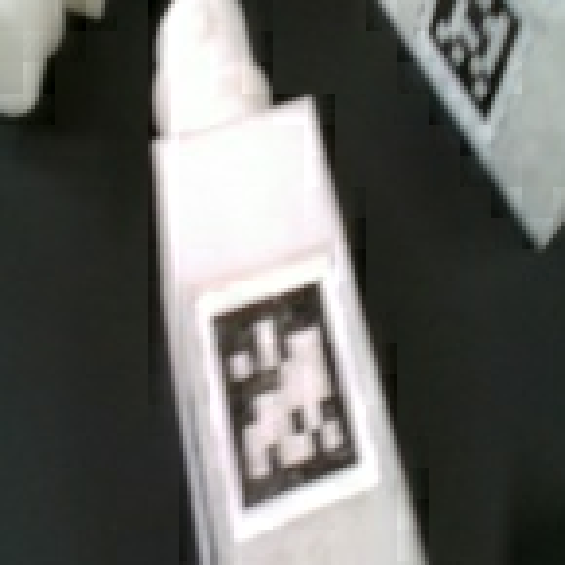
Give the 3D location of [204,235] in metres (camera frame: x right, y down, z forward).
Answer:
(-0.014, -0.005, 0.106)

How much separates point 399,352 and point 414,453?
14 mm

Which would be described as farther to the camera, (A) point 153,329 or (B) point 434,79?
(B) point 434,79

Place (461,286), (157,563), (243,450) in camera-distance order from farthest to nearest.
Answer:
1. (461,286)
2. (157,563)
3. (243,450)

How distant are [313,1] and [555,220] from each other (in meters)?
0.07

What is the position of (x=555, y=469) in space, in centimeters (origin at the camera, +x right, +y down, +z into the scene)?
(5.9, 2.3, 13.6)

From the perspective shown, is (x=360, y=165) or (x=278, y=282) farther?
(x=360, y=165)

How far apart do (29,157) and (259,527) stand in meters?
0.08

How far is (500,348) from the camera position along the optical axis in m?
0.14

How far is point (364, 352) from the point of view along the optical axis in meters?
0.10

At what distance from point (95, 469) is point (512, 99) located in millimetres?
103

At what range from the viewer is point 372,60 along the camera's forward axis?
165 mm

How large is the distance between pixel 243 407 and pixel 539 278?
3.42 inches

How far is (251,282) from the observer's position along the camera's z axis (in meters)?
0.10

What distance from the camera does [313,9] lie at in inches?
6.60

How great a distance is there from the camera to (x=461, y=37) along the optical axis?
0.15 metres

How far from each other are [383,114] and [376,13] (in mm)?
20

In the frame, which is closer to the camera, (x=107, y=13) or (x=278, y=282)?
(x=278, y=282)

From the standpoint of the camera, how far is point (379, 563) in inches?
3.63

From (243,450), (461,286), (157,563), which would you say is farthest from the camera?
(461,286)

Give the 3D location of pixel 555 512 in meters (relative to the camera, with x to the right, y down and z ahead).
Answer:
(0.057, 0.027, 0.133)

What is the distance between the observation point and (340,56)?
0.16 m

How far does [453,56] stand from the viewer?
0.15 meters
